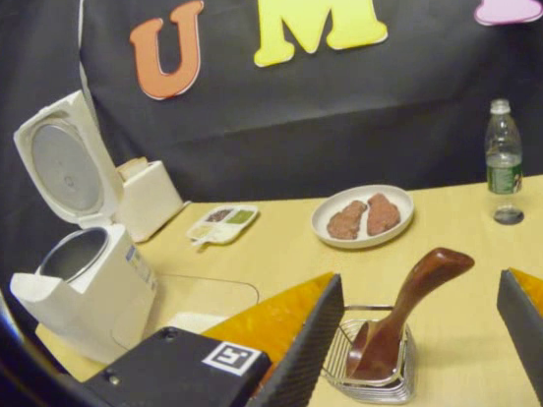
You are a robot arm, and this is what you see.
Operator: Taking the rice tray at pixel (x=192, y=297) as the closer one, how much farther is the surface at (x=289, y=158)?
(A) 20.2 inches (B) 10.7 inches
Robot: (B) 10.7 inches
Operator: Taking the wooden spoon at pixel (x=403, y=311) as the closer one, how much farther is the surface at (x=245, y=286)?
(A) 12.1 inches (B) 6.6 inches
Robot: (A) 12.1 inches
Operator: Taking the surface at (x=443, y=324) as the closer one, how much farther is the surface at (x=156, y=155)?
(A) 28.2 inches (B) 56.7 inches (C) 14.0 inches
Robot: (A) 28.2 inches
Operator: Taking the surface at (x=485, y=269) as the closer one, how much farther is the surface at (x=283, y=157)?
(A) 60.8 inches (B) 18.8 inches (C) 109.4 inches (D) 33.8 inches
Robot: (B) 18.8 inches
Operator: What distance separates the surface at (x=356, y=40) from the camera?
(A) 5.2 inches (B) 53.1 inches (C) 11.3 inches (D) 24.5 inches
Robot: (D) 24.5 inches
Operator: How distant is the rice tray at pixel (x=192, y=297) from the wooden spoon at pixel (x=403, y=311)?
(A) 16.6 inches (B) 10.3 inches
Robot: (A) 16.6 inches
